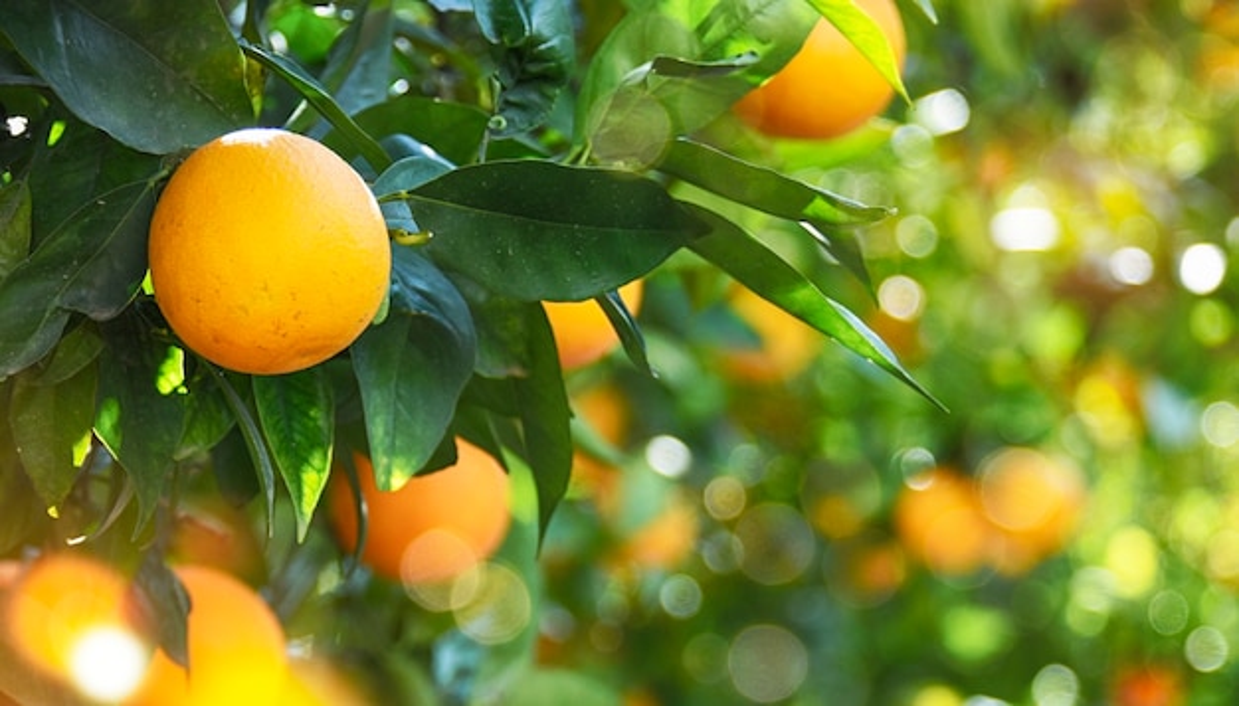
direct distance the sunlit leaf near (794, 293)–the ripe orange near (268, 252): 0.173 meters.
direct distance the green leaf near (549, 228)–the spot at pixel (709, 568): 1.265 meters.
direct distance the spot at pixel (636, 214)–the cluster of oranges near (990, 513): 1.125 meters.
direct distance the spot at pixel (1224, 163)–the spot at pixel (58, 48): 1.389 meters.
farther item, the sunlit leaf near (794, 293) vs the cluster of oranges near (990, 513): The cluster of oranges.
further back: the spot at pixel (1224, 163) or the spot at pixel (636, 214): The spot at pixel (1224, 163).
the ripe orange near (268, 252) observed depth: 0.803 meters.
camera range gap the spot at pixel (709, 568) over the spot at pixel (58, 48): 1.301 meters.
